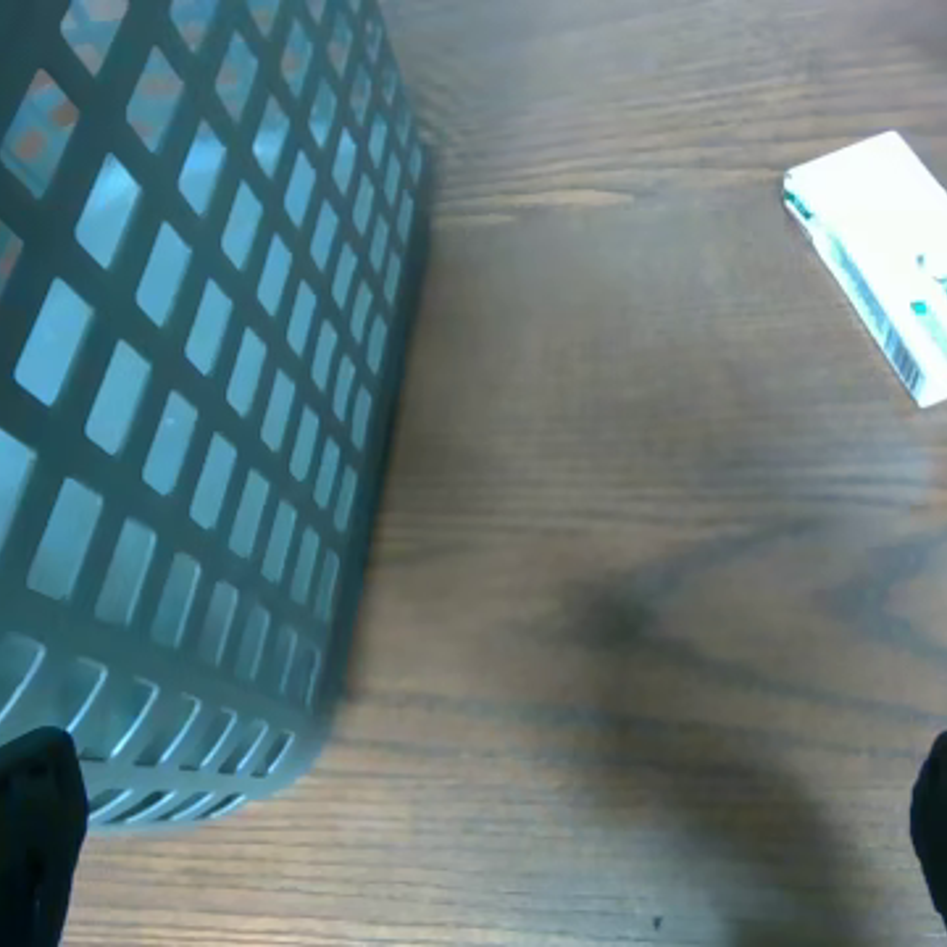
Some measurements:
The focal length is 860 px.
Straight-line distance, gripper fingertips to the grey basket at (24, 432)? Roughly 11.9 centimeters.
